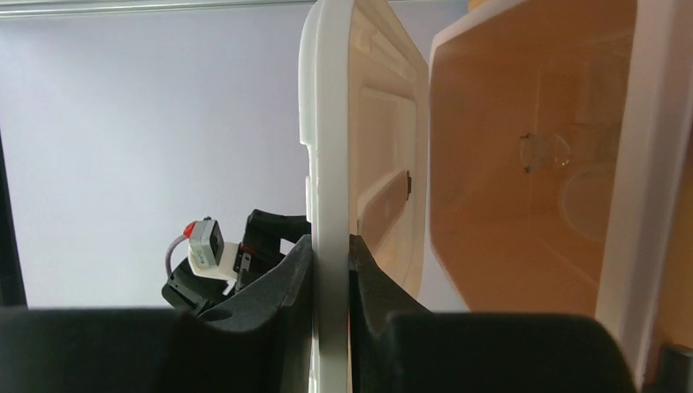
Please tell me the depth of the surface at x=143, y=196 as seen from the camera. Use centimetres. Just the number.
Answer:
77.7
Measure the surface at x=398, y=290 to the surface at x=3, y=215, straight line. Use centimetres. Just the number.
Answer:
253.7
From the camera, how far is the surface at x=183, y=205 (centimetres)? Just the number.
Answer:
78.0
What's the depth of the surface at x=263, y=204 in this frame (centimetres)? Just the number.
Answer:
77.9
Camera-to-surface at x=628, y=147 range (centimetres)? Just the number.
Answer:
11.6
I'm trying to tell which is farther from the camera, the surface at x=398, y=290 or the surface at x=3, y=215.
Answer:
surface at x=3, y=215
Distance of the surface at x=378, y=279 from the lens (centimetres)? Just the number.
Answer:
9.6
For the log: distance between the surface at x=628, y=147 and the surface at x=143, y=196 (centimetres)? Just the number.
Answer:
83.1
